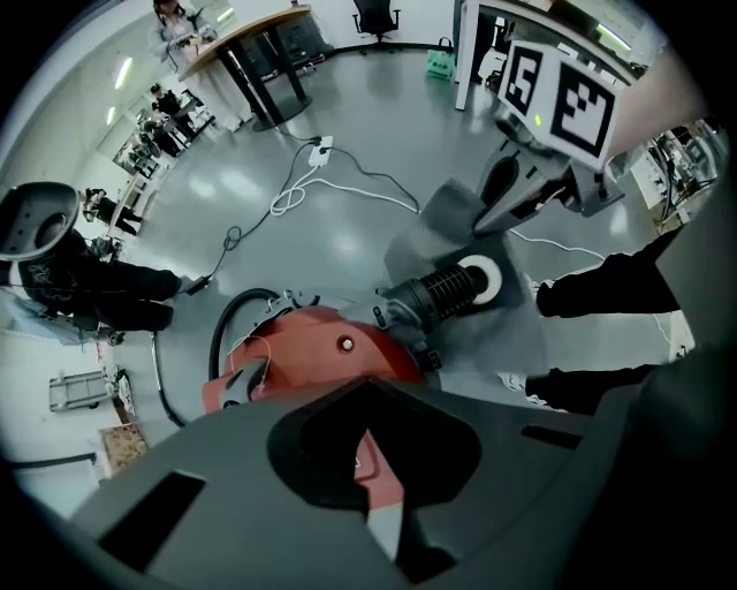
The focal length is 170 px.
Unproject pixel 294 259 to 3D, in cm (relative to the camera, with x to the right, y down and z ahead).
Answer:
(-26.4, -12.2, 61.3)

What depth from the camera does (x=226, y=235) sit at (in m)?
0.711

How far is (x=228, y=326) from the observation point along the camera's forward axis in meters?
0.603

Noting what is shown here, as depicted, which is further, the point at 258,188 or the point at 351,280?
the point at 258,188

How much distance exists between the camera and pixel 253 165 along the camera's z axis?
80.1 cm

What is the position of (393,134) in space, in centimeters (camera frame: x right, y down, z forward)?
(14.0, -79.5, 68.6)

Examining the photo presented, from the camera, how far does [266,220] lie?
675 millimetres

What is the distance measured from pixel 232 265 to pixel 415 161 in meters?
0.925

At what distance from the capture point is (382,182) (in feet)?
2.050

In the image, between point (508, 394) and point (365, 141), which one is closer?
point (508, 394)

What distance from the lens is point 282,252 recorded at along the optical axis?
0.627 metres

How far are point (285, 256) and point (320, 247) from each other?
0.149 m

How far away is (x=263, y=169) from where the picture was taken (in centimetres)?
76.9

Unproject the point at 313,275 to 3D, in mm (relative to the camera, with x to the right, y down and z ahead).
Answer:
(-180, -58, 589)

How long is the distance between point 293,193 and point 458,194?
0.753m

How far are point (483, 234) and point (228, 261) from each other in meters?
0.917

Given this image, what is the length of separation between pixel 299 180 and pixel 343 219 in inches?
13.38

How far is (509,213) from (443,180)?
2.082 feet

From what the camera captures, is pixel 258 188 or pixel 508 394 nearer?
pixel 508 394

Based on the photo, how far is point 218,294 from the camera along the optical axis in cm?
65.0

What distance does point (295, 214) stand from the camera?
0.654 meters
